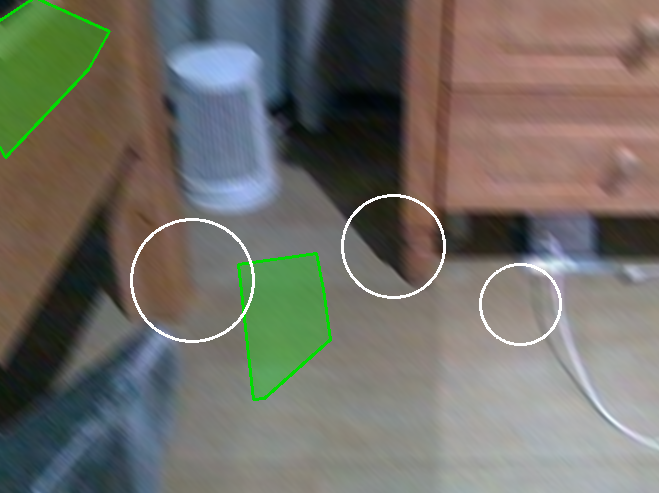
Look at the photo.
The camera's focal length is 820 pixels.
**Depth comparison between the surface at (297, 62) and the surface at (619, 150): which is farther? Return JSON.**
{"value": "surface at (297, 62)"}

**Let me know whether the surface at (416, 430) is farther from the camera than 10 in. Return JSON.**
{"value": true}

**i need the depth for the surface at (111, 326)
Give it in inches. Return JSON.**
{"value_in": 33.7}

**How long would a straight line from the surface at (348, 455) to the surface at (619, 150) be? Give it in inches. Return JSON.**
{"value_in": 15.9}

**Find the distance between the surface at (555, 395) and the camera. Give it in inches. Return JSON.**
{"value_in": 31.8}

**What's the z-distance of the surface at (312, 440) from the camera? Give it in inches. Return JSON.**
{"value_in": 31.0}

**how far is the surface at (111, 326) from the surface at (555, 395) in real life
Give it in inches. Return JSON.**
{"value_in": 17.7}

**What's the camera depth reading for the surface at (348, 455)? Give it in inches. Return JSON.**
{"value_in": 30.2}

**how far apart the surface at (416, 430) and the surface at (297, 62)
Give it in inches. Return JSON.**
{"value_in": 20.7}

